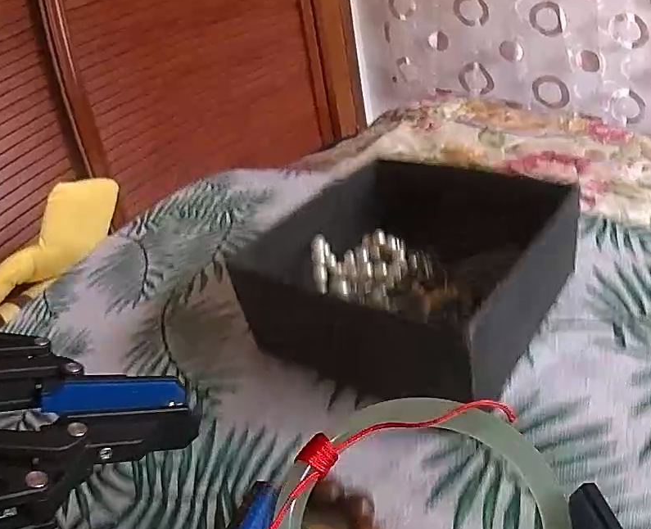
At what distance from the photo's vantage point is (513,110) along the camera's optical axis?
1.347 m

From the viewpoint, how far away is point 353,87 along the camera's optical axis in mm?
2346

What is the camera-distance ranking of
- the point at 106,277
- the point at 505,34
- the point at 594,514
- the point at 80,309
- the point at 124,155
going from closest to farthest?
the point at 594,514 < the point at 80,309 < the point at 106,277 < the point at 124,155 < the point at 505,34

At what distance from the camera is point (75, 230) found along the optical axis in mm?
654

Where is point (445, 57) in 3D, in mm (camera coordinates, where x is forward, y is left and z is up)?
(2072, -484, 937)

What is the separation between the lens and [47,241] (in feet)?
2.033

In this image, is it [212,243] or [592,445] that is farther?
[212,243]

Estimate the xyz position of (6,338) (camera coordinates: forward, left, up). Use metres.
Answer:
(0.193, 0.146, -0.024)

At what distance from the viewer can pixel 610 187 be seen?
944mm

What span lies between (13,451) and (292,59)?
1.308 m

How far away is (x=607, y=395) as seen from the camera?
0.183 m

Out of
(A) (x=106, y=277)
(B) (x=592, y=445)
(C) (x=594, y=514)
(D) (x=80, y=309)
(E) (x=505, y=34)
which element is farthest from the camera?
(E) (x=505, y=34)

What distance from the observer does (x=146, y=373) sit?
27.3cm

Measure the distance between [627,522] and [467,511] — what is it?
59mm

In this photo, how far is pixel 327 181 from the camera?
17.32 inches

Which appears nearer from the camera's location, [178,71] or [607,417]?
[607,417]

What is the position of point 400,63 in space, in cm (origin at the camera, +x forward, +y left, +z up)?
(221.4, -30.8, 94.9)

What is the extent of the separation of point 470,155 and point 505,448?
113.7cm

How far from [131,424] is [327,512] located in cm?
7.8

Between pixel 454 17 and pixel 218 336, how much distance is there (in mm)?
2082

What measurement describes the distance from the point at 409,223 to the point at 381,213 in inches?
0.77

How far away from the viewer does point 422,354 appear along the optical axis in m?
0.176

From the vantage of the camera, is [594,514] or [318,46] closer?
[594,514]
